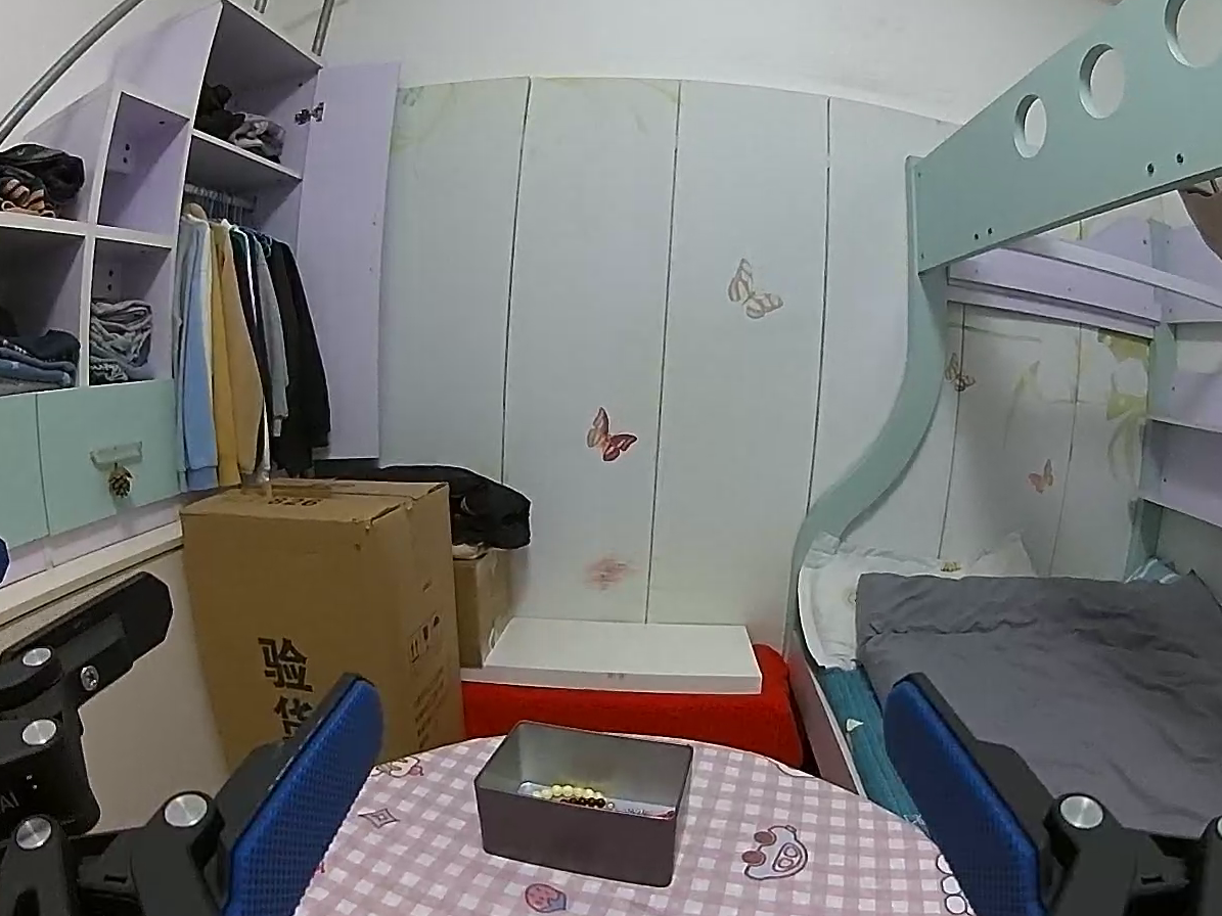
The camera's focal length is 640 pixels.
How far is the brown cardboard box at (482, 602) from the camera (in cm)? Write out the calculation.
True size ≈ 25.5 cm
Endpoints: (482, 553), (482, 665)
Size in pixels = 665 - 553 = 112 px
Depth = focal length * true size / size in pixels = 640 * 25.5 / 112 = 145.7 cm
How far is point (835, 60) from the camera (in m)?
1.35
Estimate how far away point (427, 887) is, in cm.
36.6
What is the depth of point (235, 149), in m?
1.08
